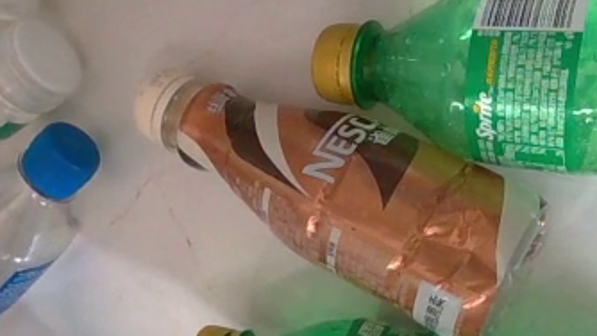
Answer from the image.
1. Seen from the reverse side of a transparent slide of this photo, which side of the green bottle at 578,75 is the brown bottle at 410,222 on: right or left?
right
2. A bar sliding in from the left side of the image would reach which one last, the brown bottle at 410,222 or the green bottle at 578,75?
the green bottle
